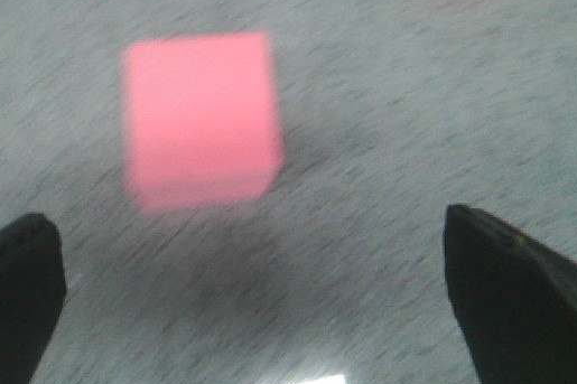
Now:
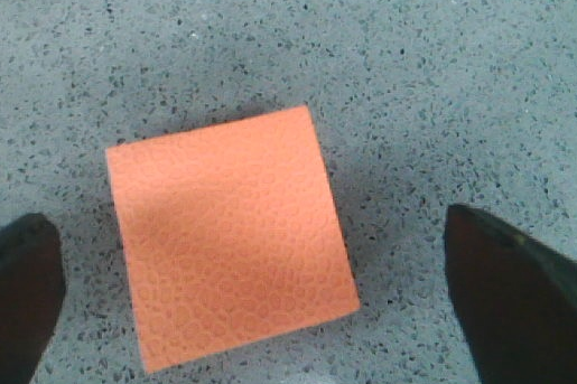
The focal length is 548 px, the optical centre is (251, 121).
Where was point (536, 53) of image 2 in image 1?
out of view
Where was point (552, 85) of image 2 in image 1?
out of view
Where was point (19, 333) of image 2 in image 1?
on the gripper
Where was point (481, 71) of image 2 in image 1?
out of view
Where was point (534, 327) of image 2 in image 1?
on the gripper
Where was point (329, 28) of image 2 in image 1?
out of view
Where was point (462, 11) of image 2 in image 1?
out of view
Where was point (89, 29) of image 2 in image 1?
out of view
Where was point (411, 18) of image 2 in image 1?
out of view
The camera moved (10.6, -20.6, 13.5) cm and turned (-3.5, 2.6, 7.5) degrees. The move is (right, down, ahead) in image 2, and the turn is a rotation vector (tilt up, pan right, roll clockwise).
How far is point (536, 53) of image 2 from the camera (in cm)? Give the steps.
In image 1: out of view, so can't triangulate
Estimated depth ≈ 24.0 cm
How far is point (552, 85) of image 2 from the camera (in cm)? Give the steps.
In image 1: out of view, so can't triangulate
Estimated depth ≈ 23.7 cm
